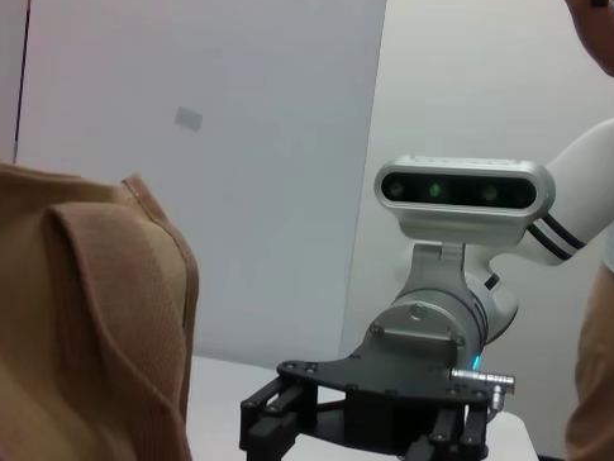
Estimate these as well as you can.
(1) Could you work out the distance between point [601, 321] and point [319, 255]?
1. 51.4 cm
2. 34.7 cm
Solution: 1. 51.4 cm
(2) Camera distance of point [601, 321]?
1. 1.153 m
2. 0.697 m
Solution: 1. 1.153 m
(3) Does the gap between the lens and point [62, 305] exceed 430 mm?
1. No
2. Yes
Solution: 1. No
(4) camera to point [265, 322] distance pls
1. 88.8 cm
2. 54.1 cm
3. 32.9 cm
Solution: 1. 88.8 cm
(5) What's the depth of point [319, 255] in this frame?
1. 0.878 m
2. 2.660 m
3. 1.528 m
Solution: 1. 0.878 m
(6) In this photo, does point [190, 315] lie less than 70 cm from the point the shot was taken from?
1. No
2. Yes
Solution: 2. Yes
